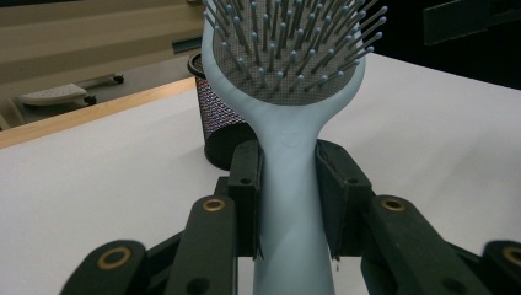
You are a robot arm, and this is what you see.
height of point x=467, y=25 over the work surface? It's 13.4 cm up.
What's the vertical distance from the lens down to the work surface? The camera is at 17.4 cm.
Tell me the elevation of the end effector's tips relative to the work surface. The tips are 10.1 cm up.
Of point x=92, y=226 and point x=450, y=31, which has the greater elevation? It's point x=450, y=31.
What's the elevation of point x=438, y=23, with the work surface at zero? Its height is 13.5 cm.
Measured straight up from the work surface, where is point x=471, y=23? It's 13.5 cm up.
